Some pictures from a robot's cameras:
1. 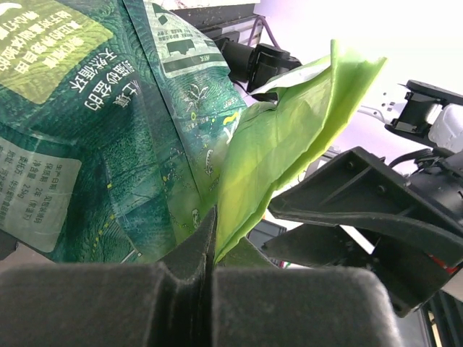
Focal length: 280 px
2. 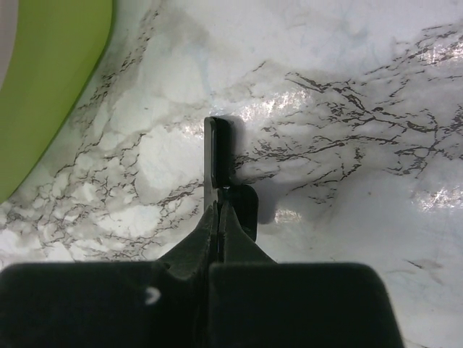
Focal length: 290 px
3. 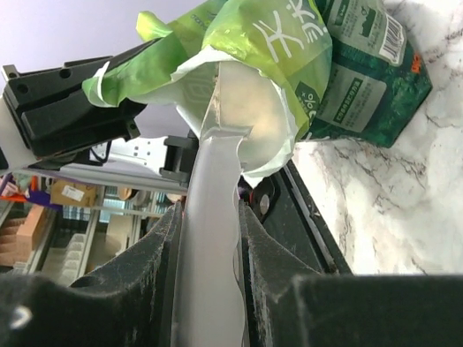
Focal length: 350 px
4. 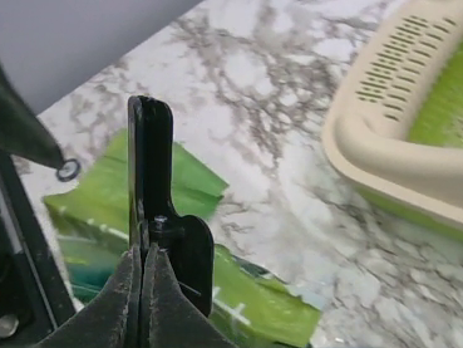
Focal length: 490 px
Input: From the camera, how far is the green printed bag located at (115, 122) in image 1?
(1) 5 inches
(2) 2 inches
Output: 1
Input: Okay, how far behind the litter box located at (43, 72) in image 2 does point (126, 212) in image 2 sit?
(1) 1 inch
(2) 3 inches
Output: 2
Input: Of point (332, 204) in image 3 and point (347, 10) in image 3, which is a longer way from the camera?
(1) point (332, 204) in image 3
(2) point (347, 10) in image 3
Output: 1
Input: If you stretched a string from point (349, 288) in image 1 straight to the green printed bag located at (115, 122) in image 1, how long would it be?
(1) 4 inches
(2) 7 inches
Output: 1
